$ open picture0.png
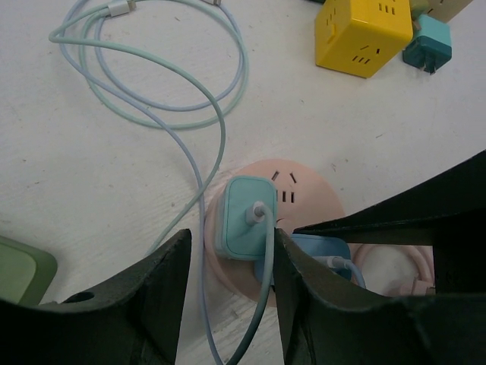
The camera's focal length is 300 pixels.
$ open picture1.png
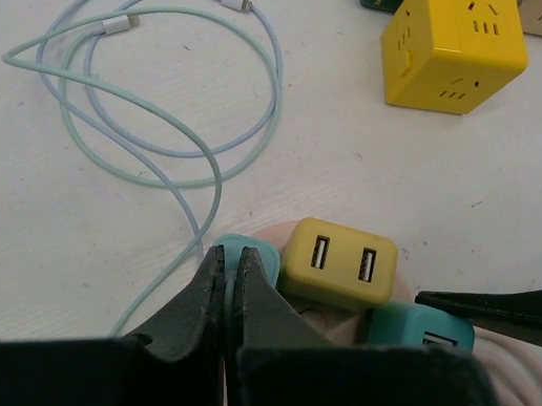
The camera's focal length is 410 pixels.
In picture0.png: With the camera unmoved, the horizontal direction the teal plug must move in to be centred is left.
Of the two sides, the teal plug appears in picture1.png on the right.
